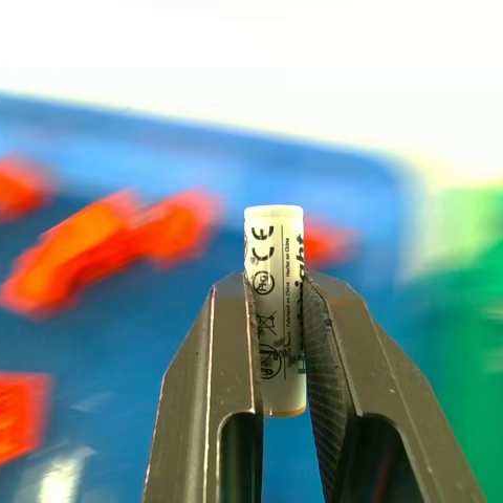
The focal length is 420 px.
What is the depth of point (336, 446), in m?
0.063
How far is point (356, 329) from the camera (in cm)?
7.0
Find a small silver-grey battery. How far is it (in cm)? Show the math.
Pixel: (274, 314)
Edges: (275, 205), (275, 415)
Apparent span = 415 − 205 = 210 px
Real span ≈ 4.7 cm
Depth = focal length × real span / apparent span = 420 × 4.7 / 210 = 9.4 cm
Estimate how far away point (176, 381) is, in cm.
6.4
